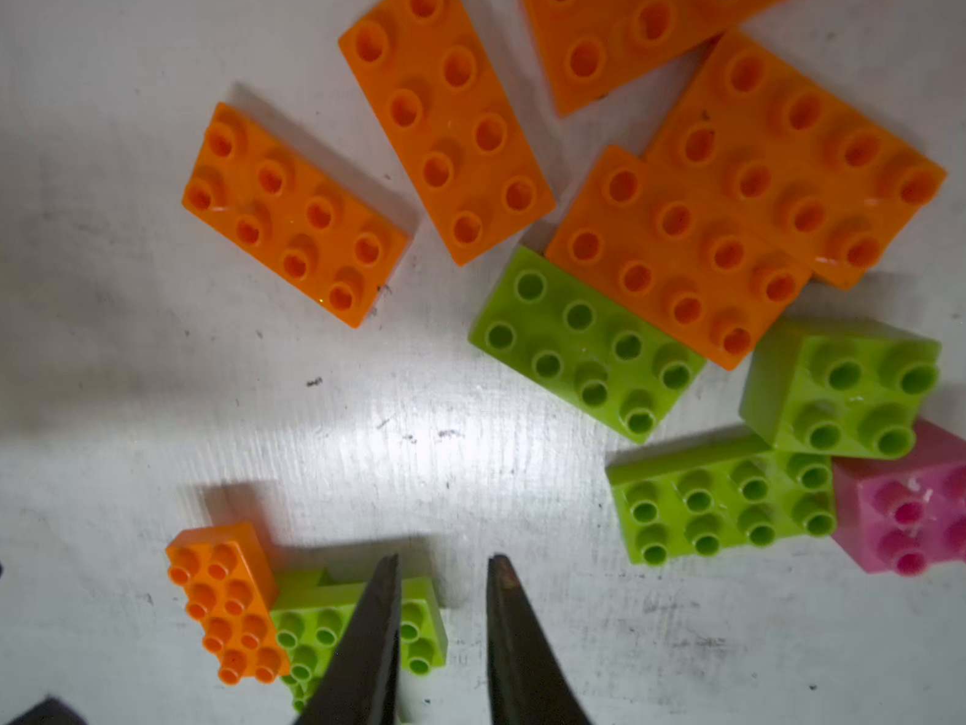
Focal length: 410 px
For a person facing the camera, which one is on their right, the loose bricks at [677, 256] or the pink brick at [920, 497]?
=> The loose bricks.
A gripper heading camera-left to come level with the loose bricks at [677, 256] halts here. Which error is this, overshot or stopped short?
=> Overshot.
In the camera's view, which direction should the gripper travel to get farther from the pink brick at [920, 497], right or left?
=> Left.
